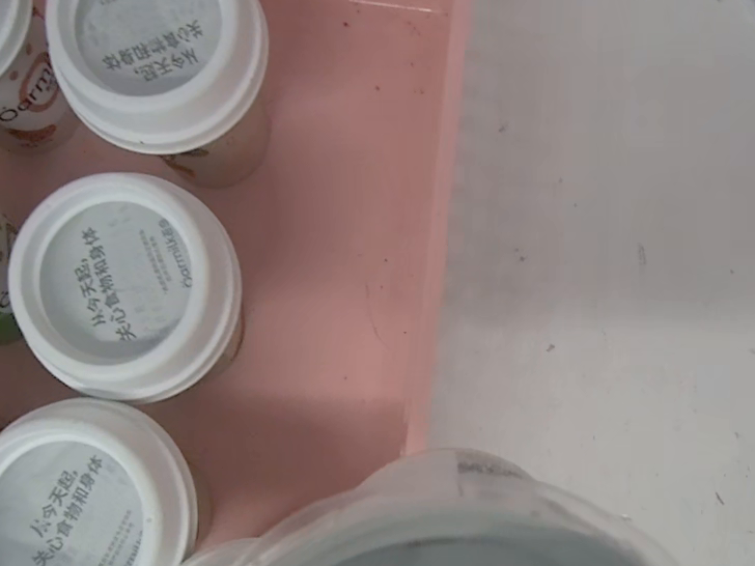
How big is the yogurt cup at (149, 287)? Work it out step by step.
Physical span ≈ 7.4 cm
Opposite edges: (9, 287), (242, 287)
Span in pixels = 242 − 9 = 233 px
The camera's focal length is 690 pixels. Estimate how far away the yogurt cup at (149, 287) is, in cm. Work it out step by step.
Distance = focal length × physical span / span in pixels = 690 × 7.4 / 233 = 21.9 cm
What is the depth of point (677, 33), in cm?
32.9
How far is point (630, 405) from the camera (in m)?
0.310
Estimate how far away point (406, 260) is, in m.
0.312
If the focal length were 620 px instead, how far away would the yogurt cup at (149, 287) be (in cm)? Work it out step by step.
Distance = focal length × physical span / span in pixels = 620 × 7.4 / 233 = 19.7 cm
